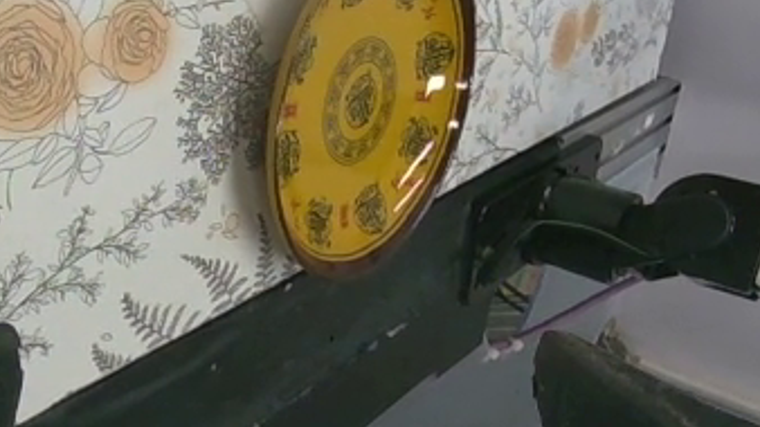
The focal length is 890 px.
Operator: how far ahead of the gripper tips is the amber patterned plate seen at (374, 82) along its axis
(in cm) Digits only.
Robot: 21.4
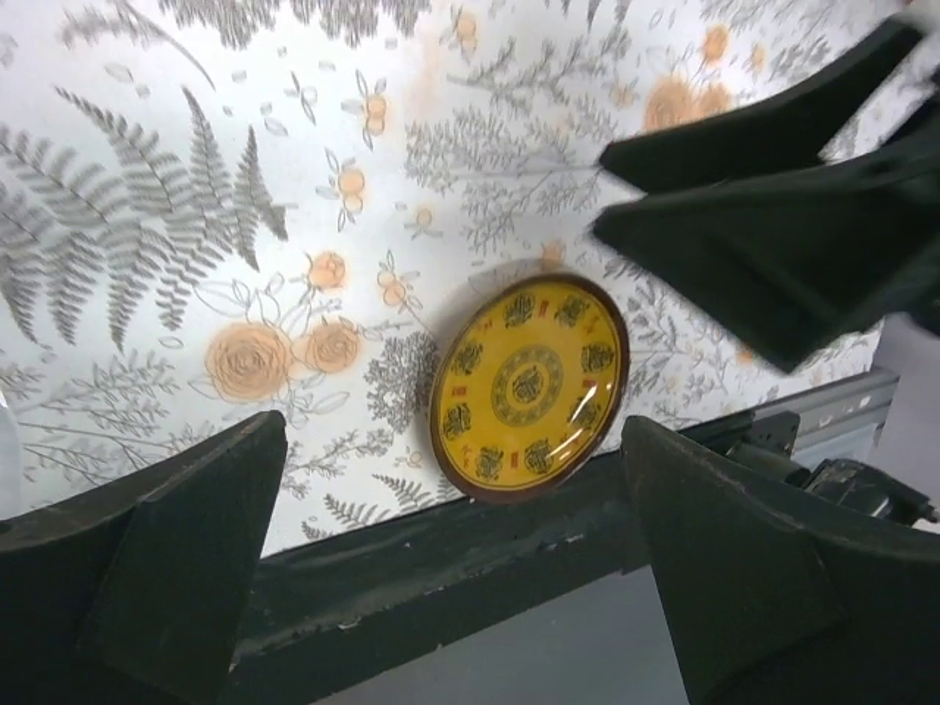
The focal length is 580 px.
Operator: how far ahead of the gripper tips is the amber patterned plate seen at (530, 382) along its axis
(in cm) Digits only.
Robot: 14.1
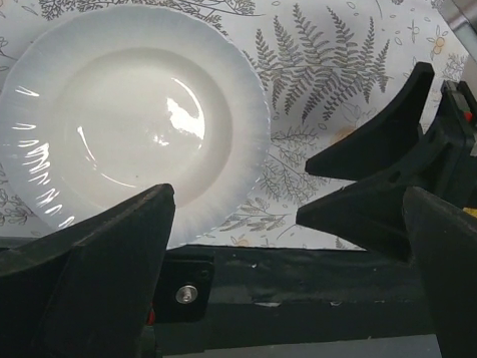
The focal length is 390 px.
Operator: how far ahead of the gripper tips is the deep white plate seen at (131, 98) along its axis
(in cm) Digits only.
Robot: 13.8
